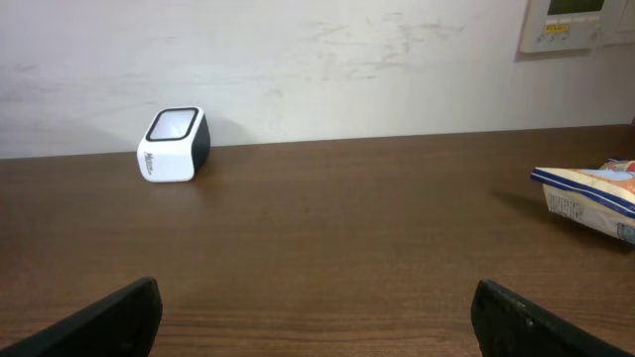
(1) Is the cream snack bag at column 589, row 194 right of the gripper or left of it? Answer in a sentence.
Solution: To reach the cream snack bag at column 589, row 194, the hand has to go right.
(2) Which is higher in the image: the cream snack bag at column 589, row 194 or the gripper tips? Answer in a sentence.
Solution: In the image, the cream snack bag at column 589, row 194 appears higher than the gripper tips.
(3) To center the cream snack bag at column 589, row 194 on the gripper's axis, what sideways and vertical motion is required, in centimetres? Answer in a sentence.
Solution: Aligning the claw with the cream snack bag at column 589, row 194 in the gripper's frame takes 27.6 cm to the right and 7.8 cm down.
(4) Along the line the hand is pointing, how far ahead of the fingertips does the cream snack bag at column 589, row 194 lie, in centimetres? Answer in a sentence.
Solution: The remaining forward travel before the fingers are even with the cream snack bag at column 589, row 194 is 21.5 cm.
